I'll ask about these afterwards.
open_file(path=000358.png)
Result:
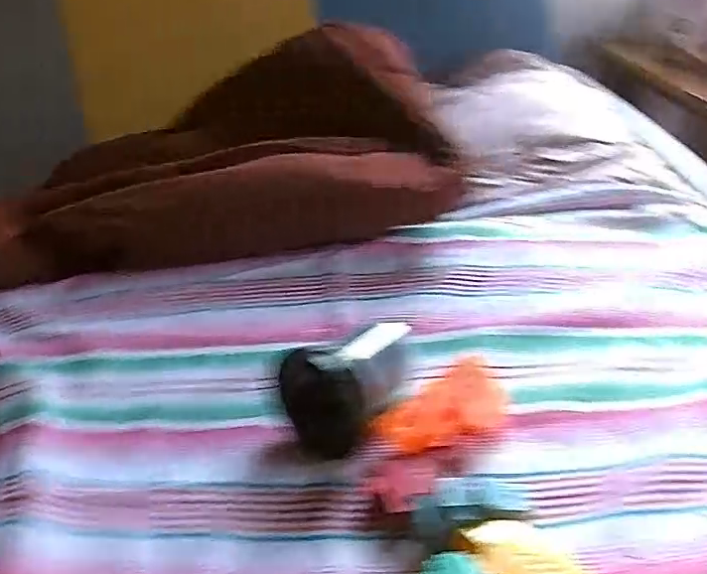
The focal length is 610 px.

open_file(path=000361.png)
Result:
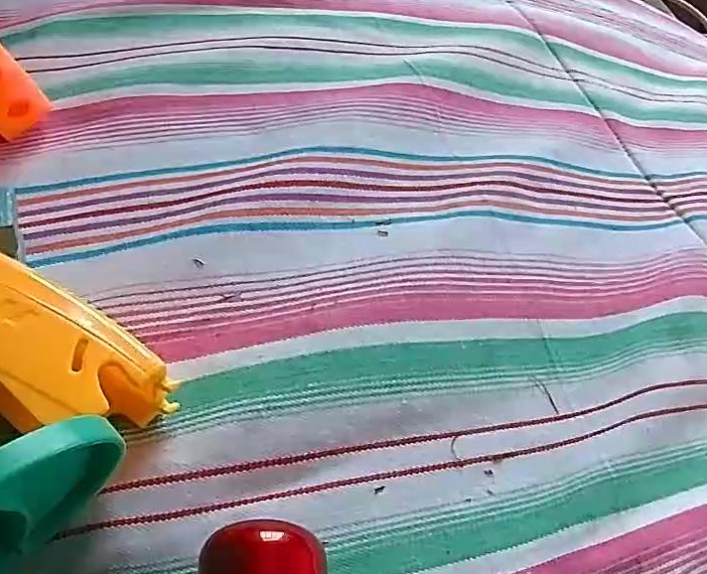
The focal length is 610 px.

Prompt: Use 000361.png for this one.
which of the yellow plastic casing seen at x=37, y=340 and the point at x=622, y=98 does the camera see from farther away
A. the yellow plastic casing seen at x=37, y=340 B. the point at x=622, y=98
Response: B. the point at x=622, y=98

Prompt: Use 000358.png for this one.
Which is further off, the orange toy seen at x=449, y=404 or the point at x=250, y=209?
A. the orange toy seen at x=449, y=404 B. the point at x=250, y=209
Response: B. the point at x=250, y=209

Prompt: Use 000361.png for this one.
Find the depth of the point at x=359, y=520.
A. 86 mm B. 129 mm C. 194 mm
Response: B. 129 mm

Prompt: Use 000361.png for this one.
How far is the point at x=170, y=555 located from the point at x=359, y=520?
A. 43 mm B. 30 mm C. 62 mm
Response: A. 43 mm

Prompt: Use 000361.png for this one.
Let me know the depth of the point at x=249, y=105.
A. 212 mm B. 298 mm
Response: A. 212 mm

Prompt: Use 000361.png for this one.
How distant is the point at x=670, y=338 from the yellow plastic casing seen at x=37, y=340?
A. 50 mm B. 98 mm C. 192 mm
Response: C. 192 mm

